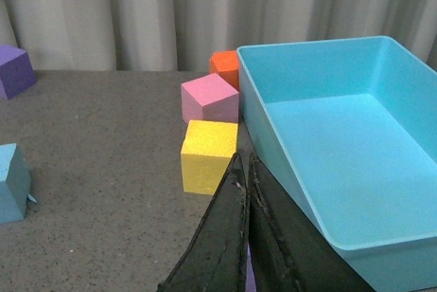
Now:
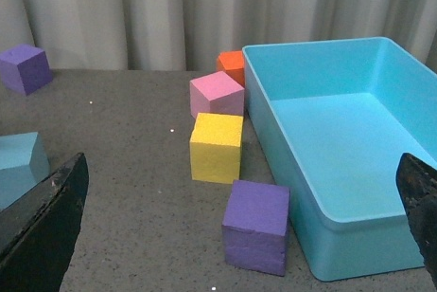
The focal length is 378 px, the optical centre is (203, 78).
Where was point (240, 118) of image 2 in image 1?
[235, 125]
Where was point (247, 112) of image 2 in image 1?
[242, 116]
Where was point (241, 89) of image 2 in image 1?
[236, 93]
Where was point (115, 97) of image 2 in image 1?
[103, 100]
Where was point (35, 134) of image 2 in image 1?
[14, 145]
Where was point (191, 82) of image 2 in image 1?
[183, 85]
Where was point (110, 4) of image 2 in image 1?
[96, 2]
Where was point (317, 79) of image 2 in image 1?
[315, 80]
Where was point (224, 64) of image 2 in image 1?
[217, 66]
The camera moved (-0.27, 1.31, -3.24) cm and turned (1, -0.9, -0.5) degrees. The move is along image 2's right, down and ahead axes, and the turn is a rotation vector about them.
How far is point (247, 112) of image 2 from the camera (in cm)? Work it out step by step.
Match in image 1: (242, 116)
Lens distortion: small
With the camera's turn undone = (242, 116) rotated by (-1, 0.9, 0.5) degrees = (248, 123)
Shift in y = 123 - 112 = 11 px
Pixels from centre = 123 - 78 = 45 px
Depth = (focal length · move down - pixels from centre · move ahead) / shift = (378 · 1.31 - 45 · (-3.24)) / 11 = (495.18 - (-145.8)) / 11 = 640.98 / 11 = 58.3 cm
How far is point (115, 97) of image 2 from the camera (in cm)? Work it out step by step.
Match in image 1: (103, 100)
Lens distortion: small
With the camera's turn undone = (103, 100) rotated by (-1, 0.9, 0.5) degrees = (109, 106)
Shift in y = 106 - 97 = 9 px, too small to triangulate
Estimated depth ≈ 64.0 cm
